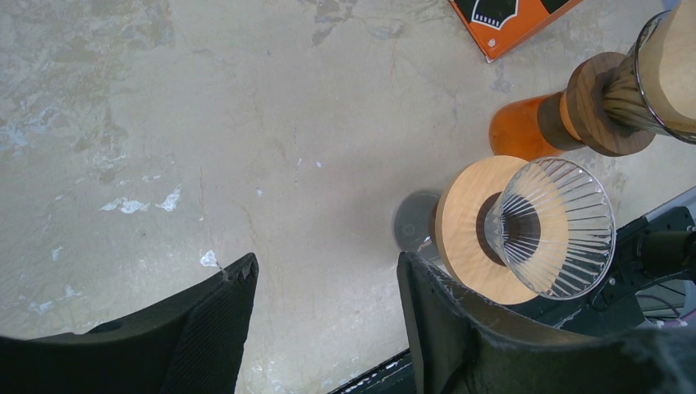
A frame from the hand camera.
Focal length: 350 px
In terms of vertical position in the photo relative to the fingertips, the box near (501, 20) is further up.
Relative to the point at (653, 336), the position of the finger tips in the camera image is higher.
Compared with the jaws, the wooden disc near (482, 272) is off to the right.
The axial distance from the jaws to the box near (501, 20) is 36 cm.
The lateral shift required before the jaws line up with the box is 19 cm right.
